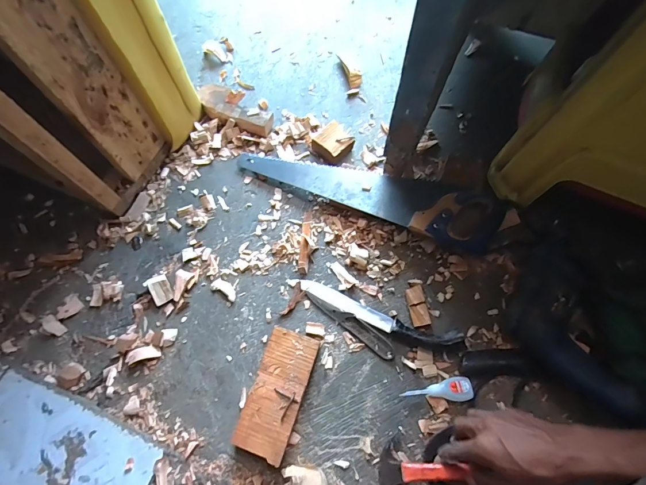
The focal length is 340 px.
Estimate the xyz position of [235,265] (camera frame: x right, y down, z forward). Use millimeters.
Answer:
(-156, 41, 613)

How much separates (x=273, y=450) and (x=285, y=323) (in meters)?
0.183

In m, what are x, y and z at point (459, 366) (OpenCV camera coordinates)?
(0.216, 0.197, 0.547)

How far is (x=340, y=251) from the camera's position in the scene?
2.028 ft

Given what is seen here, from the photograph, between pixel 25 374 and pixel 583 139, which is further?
pixel 25 374

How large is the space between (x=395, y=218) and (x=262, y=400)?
0.362 meters

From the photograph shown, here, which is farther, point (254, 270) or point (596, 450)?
point (254, 270)

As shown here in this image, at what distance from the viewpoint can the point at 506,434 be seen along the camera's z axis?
1.308 feet

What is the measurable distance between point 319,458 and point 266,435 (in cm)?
8.9

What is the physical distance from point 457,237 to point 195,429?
0.512 metres

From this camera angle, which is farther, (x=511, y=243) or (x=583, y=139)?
(x=511, y=243)

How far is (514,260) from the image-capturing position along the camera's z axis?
1.982 feet

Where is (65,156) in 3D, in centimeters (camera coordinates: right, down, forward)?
(-37.4, -12.6, 50.1)

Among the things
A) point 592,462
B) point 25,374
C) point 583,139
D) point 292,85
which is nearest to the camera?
point 592,462

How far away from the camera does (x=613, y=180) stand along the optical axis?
19.76 inches

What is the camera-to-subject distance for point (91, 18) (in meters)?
0.452

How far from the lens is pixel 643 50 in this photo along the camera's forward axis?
388 mm

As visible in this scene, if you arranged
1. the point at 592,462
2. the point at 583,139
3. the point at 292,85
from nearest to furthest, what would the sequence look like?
the point at 592,462 → the point at 583,139 → the point at 292,85

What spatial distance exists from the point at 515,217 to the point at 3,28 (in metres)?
0.752

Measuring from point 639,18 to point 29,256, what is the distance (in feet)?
3.123

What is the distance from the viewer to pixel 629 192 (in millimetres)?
505

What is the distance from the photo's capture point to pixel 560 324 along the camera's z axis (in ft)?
1.680

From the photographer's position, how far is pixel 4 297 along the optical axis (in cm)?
60.0
